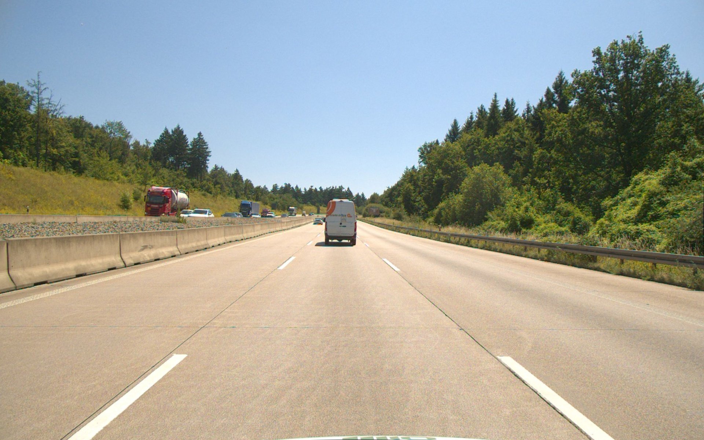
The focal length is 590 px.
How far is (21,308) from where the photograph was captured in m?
10.1

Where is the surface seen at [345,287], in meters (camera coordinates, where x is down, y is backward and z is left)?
(1.56, -13.67, 0.28)

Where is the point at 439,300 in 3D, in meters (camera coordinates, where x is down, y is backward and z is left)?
(1.57, -11.57, -1.59)

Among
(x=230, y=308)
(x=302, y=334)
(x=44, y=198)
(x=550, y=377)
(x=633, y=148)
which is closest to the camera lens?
(x=550, y=377)

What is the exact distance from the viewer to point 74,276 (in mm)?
14933

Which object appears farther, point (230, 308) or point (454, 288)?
point (454, 288)

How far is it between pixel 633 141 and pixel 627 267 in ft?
132

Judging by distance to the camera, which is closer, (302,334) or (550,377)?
(550,377)

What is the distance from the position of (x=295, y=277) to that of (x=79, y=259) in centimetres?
567

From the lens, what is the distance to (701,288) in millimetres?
14168

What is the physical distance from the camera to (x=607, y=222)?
30322mm

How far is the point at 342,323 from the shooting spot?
8.77 meters

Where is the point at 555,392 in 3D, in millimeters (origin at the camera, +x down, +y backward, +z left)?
(1512, -5345, -1786)

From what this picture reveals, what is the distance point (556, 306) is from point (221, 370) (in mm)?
6889

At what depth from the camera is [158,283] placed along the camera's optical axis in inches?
550

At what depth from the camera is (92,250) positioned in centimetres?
1630

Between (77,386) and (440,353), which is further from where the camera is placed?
(440,353)

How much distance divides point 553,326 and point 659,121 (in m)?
57.7

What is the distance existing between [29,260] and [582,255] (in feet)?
60.0

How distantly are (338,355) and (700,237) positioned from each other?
17491 millimetres

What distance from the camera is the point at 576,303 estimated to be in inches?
447

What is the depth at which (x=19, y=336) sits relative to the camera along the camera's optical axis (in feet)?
24.8

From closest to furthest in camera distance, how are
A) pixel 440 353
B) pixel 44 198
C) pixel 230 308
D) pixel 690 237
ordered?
pixel 440 353 → pixel 230 308 → pixel 690 237 → pixel 44 198
